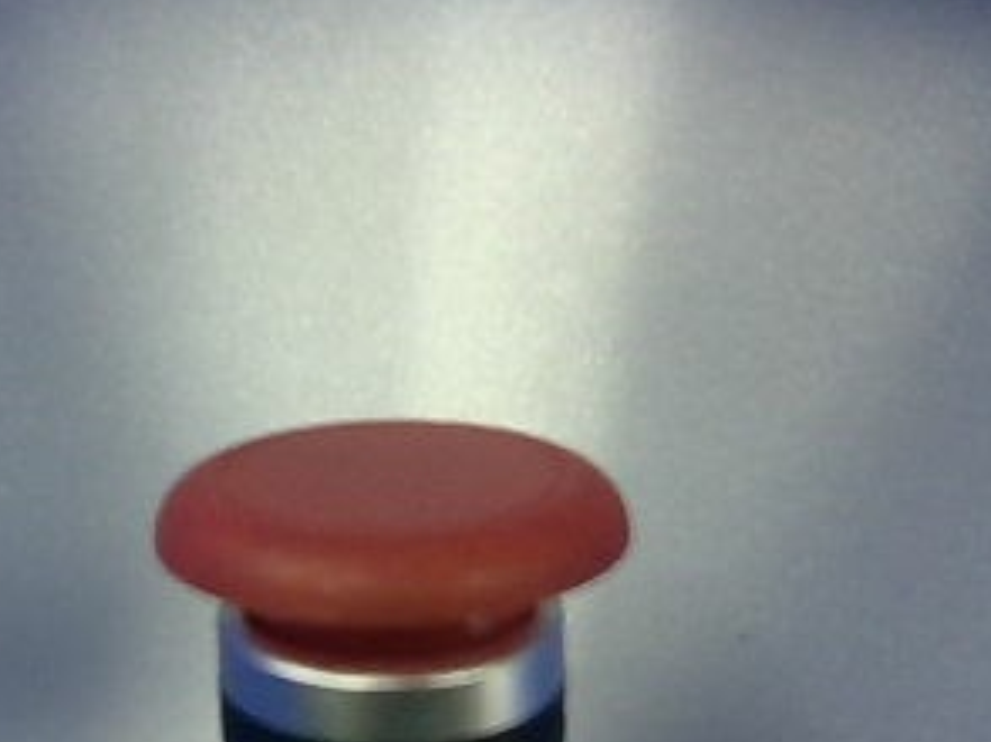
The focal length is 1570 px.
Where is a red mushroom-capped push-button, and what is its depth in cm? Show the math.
Pixel: (409, 544)
Edge pixels: (156, 544), (625, 544)
Size in pixels = 625 - 156 = 469 px
Physical size ≈ 4.1 cm
Depth = focal length · physical size / size in pixels = 1570 · 4.1 / 469 = 13.7 cm
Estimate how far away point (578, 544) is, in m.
0.13
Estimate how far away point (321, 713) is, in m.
0.13
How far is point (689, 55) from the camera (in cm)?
18.2
